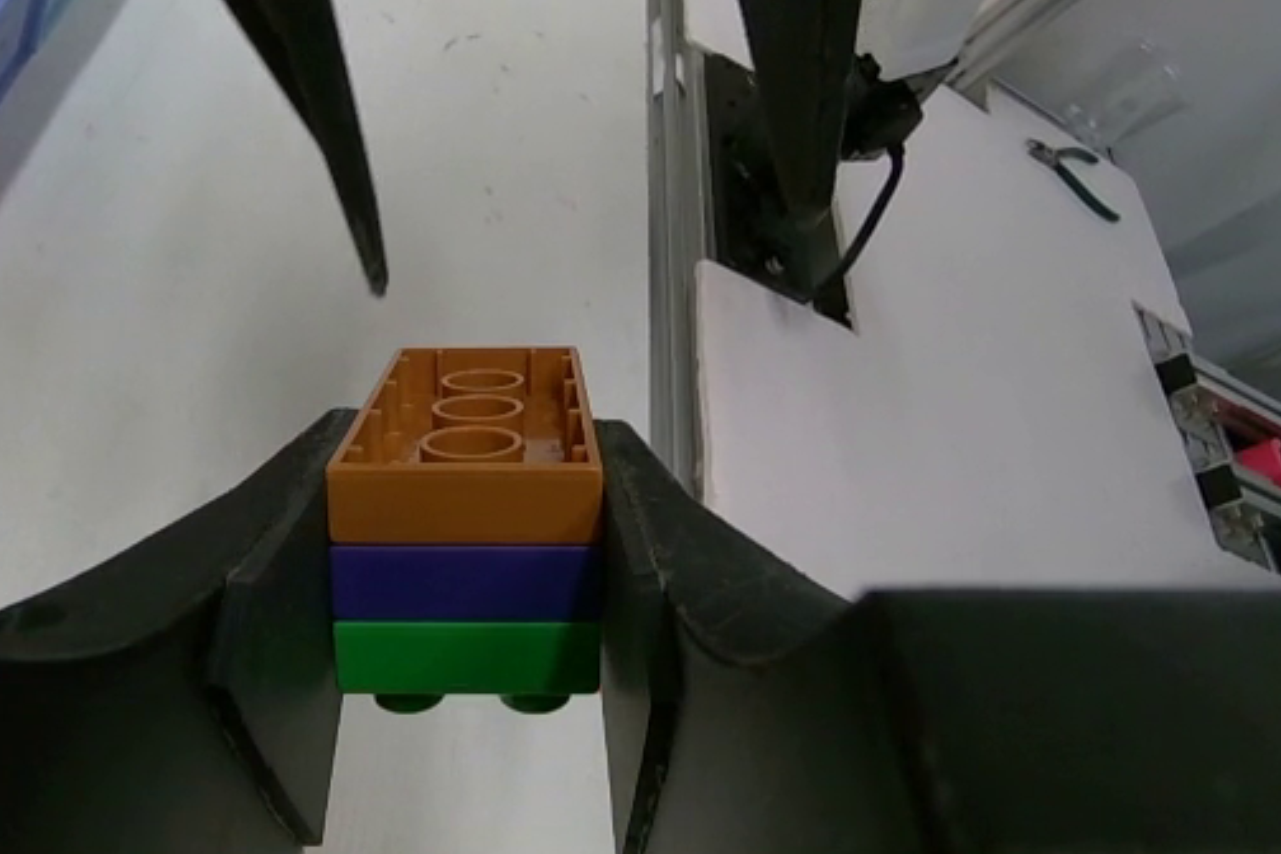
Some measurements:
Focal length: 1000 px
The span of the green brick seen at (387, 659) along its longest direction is 3.1 centimeters.
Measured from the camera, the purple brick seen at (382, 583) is 11.7 centimeters away.
